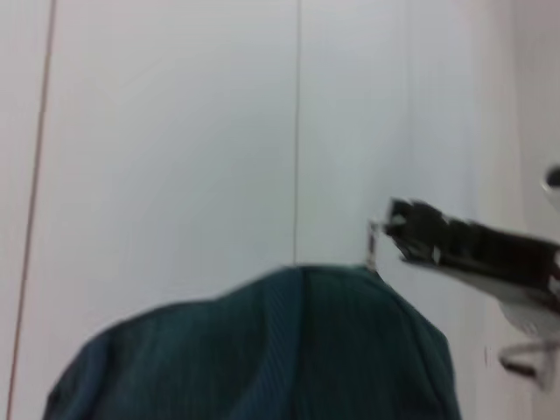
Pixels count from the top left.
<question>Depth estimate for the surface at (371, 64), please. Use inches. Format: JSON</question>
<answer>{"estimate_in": 37.3}</answer>
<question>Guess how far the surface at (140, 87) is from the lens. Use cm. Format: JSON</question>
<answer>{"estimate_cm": 56.9}</answer>
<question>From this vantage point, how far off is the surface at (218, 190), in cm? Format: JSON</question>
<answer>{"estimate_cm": 64.1}</answer>
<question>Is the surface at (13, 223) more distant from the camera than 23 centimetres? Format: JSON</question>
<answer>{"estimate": true}</answer>
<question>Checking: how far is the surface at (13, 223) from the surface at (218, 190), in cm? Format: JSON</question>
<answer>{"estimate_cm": 24.3}</answer>
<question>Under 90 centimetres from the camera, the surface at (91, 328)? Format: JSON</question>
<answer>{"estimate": true}</answer>
